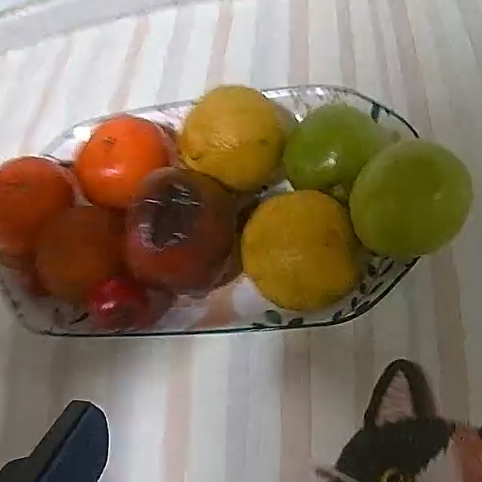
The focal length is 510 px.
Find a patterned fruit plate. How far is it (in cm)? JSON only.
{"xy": [235, 306], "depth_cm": 27.3}
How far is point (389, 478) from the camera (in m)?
0.235
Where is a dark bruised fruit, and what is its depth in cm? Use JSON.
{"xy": [179, 217], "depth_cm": 23.4}
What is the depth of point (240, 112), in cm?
26.3
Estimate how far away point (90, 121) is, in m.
0.335
